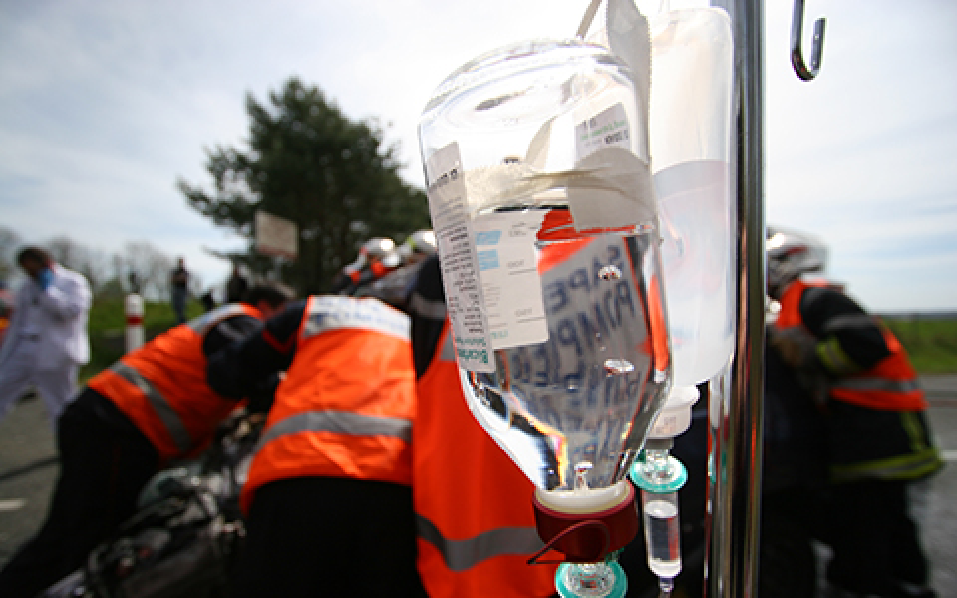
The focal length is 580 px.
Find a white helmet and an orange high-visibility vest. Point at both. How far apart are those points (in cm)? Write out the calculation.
White helmet: at (792, 258), depth ~ 239.7 cm
Orange high-visibility vest: at (341, 399), depth ~ 141.5 cm
Offset across the image ~ 167.1 cm
Depth offset = 239.7 - 141.5 = 98.2 cm
Straight-line distance = sqrt(offset across the image**2 + depth offset**2) = sqrt(167.1**2 + 98.2**2) = 193.8 cm
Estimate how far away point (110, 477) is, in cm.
206.3
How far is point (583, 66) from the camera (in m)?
0.611
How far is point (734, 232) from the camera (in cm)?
61.5
